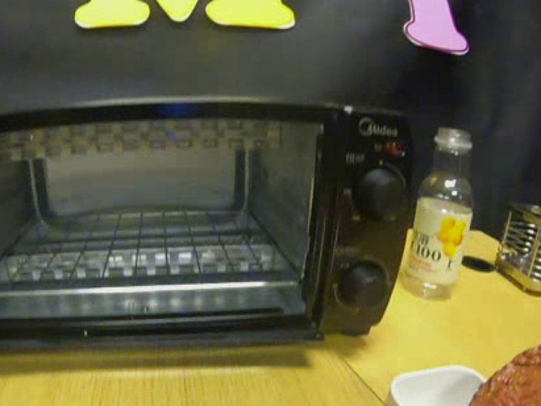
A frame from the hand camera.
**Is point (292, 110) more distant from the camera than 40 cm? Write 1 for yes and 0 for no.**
0

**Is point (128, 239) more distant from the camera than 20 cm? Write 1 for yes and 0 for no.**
1

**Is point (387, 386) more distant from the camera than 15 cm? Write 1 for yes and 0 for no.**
1

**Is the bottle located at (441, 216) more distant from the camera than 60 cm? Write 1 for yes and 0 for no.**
0

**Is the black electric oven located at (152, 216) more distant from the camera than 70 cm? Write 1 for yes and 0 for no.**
0

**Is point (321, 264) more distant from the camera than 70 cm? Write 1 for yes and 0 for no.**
0

